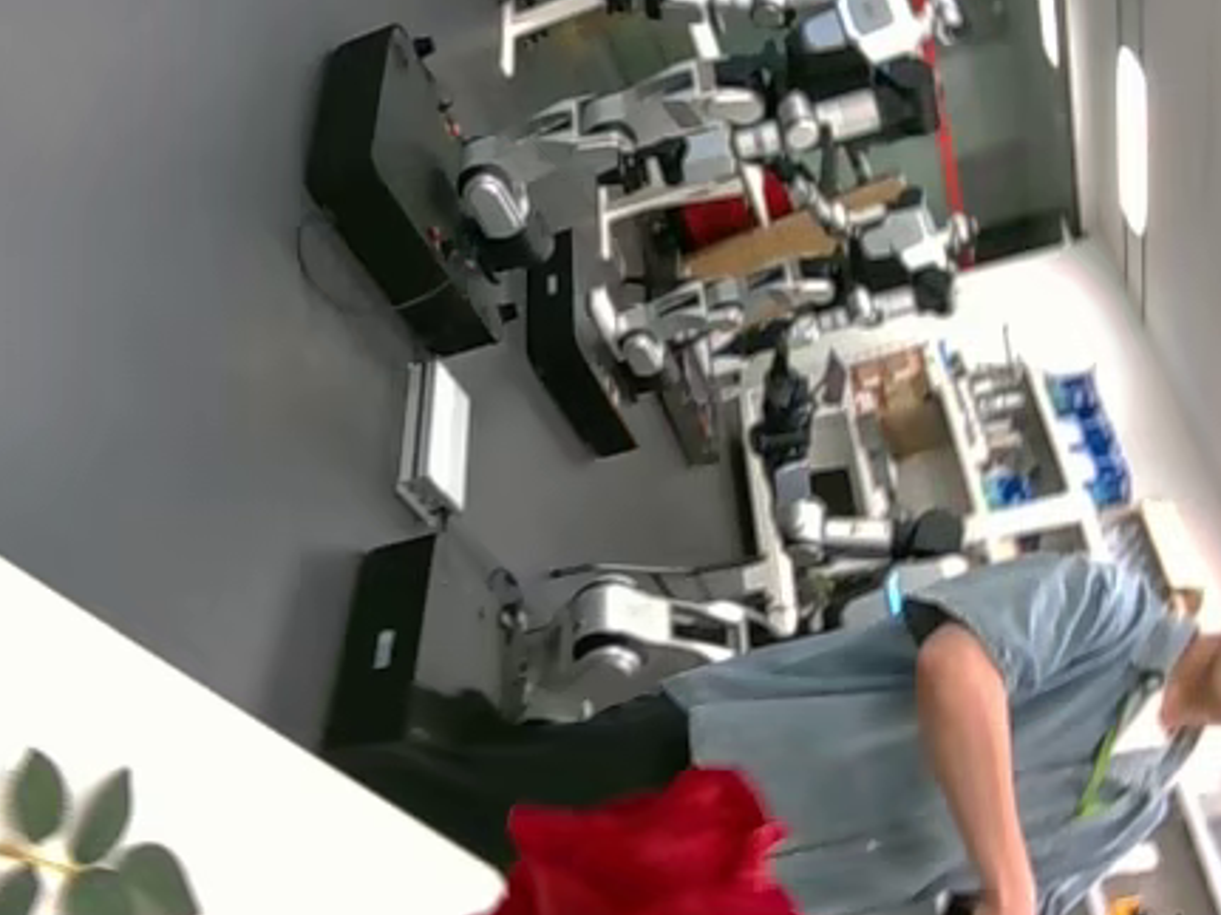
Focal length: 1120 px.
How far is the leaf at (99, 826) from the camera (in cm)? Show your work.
Physical span ≈ 5.2 cm
Endpoints: (81, 863), (127, 771)
Span in the image = √((127 − 81)² + (863 − 771)²) = 103 px
Depth = focal length × physical span / span in the image = 1120 × 5.2 / 103 = 56.5 cm
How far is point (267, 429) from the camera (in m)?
2.210
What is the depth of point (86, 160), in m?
1.873
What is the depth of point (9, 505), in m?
1.540
